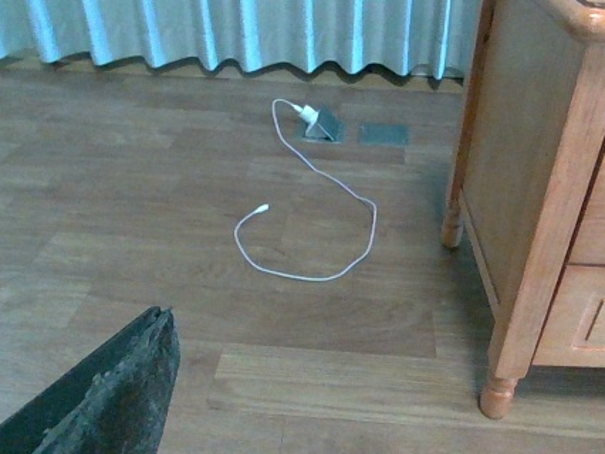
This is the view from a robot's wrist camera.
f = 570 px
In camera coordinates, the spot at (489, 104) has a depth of 73.9 centimeters.
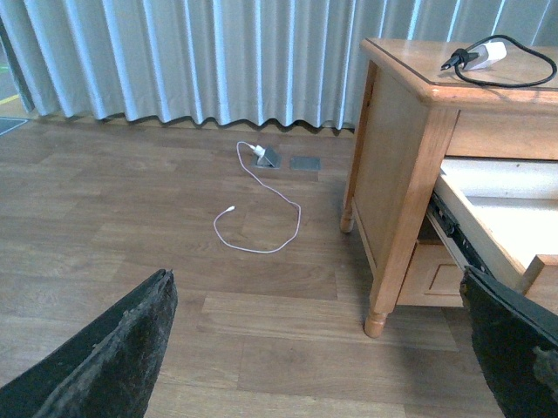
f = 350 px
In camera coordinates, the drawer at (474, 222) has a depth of 40.7 centimeters.
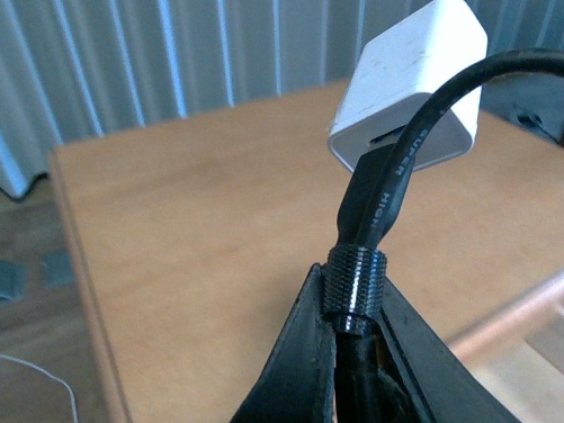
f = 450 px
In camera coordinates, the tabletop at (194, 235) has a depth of 38.2 centimeters.
